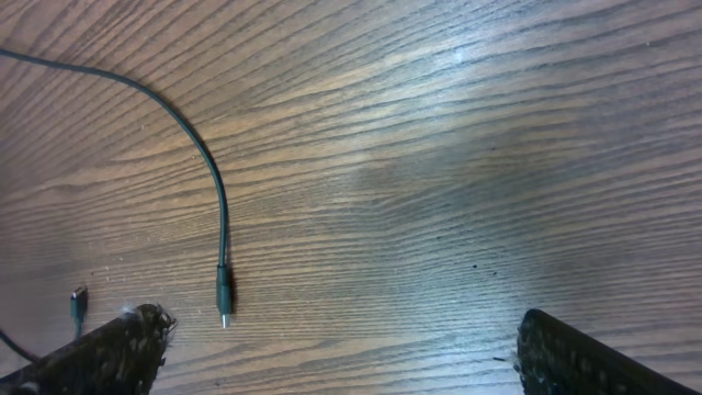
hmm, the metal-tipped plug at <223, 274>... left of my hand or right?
left

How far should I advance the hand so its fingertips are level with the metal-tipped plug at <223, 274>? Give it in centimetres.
13.6

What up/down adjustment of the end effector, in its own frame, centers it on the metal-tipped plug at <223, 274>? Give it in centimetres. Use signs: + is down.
8.6

